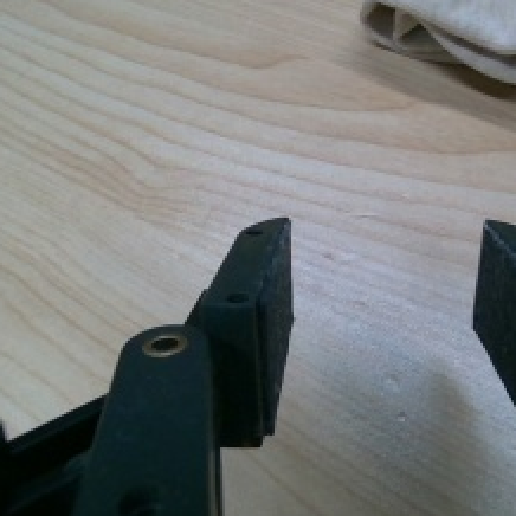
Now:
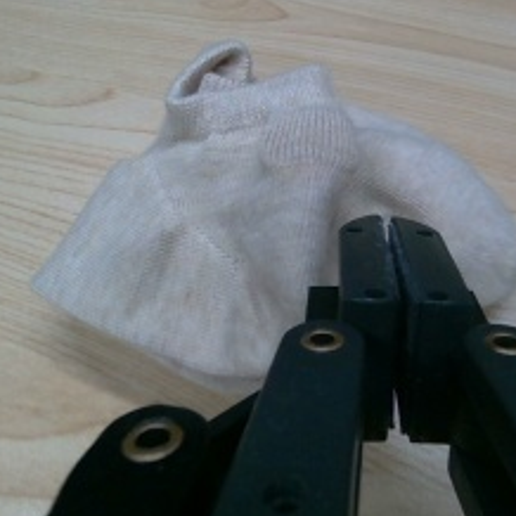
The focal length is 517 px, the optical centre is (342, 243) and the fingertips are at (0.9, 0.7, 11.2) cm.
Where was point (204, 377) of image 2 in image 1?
[502, 61]
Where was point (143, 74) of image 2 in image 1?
out of view
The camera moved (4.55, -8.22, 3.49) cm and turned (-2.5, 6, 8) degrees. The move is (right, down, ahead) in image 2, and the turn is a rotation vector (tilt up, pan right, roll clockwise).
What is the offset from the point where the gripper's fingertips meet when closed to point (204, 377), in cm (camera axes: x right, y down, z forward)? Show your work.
Match in image 1: (502, 61)
Lens distortion: small
Without the rotation = (502, 61) rotated by (2.5, -6, -8) degrees = (419, 23)
Disparity in y = 23 - 377 = -354 px
Pixels from centre = 23 - 243 = -220 px
Depth = (focal length × move down - pixels from centre × move ahead) / disparity = (517 × (-8.22) - (-220) × 3.49) / (-354) = (-4249.74 - (-767.8)) / (-354) = -3481.94 / (-354) = 9.8 cm
Right of the camera = (x - centre x) × depth / focal length = (204 - 342) × 9.8 / 517 = -2.6 cm
Down from the camera = (y - centre y) × depth / focal length = (377 - 243) × 9.8 / 517 = 2.5 cm
Offset = (right, down, depth) - fingertips = (-2.6, 2.5, 9.8) - (0.9, 0.7, 11.2) = (-3.5, 1.8, -1.4) cm
Between the fingers? maybe
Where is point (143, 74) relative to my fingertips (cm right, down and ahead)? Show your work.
Match in image 1: out of view, so can't triangulate
Estimated depth ≈ 19.6 cm
Right of the camera = (x - centre x) × depth / focal length = (143 - 342) × 19.6 / 517 = -7.5 cm
Down from the camera = (y - centre y) × depth / focal length = (74 - 243) × 19.6 / 517 = -6.4 cm
Offset = (right, down, depth) - fingertips = (-7.5, -6.4, 19.6) - (0.9, 0.7, 11.2) = (-8.4, -7.1, 8.4) cm
Between the fingers? no
